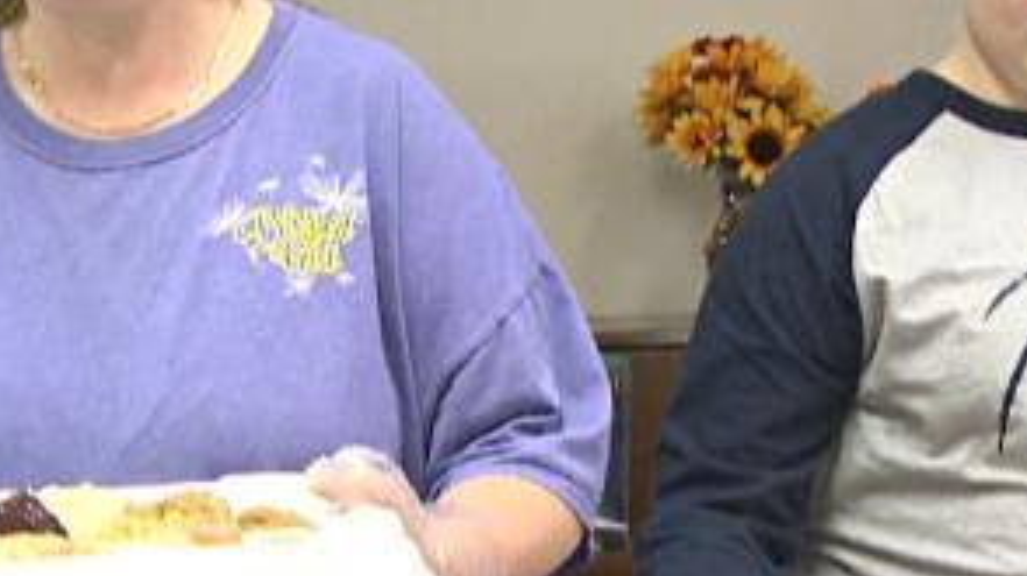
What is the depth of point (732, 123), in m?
3.61
